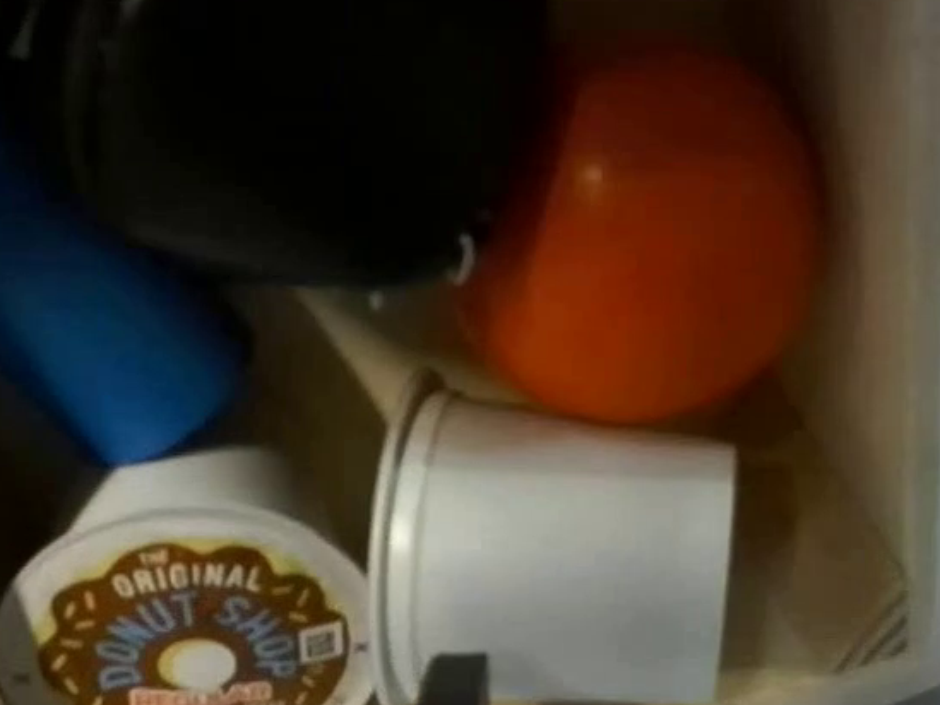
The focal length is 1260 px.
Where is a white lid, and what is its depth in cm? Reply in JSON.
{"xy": [184, 618], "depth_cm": 16.5}
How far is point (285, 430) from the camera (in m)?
0.18
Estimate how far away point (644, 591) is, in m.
0.17
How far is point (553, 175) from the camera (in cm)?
15.5
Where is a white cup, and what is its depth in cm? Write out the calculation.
Location: (548, 521)
Endpoints: (372, 538), (727, 566)
Apparent span = √((727 - 372)² + (566 - 538)²) = 356 px
Real span ≈ 4.7 cm
Distance from the camera = focal length · real span / apparent span = 1260 · 4.7 / 356 = 16.6 cm
